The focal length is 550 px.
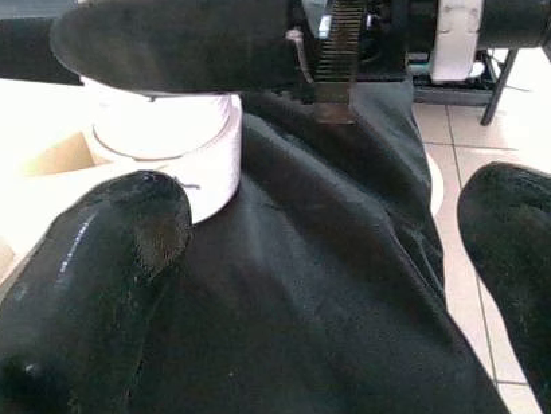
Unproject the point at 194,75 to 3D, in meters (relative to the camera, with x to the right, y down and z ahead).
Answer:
(-0.020, -0.033, 0.136)

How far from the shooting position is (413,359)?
0.637ft

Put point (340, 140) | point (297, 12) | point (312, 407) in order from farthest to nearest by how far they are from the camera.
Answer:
point (340, 140) > point (312, 407) > point (297, 12)

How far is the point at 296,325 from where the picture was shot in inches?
7.63

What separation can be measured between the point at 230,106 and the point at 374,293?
89 millimetres

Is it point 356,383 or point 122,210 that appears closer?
point 122,210

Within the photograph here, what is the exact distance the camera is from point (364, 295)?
208mm

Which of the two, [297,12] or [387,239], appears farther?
[387,239]

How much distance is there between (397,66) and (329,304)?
3.85 inches

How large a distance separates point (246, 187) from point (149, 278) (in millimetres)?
162

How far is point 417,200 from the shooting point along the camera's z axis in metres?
0.248

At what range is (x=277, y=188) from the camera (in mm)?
241

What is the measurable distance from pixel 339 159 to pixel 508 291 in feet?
0.592

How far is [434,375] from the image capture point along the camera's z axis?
191mm

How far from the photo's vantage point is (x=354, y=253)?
0.723ft

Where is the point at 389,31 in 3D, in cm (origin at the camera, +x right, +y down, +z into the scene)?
(2.8, -4.3, 13.1)

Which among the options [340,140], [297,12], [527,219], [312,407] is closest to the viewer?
[527,219]

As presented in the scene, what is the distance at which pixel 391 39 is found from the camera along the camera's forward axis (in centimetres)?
13.3

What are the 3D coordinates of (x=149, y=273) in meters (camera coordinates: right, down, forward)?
(-0.018, 0.010, 0.081)

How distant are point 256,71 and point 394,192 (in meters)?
0.136

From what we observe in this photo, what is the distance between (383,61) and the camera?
0.138 metres

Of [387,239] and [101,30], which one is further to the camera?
[387,239]
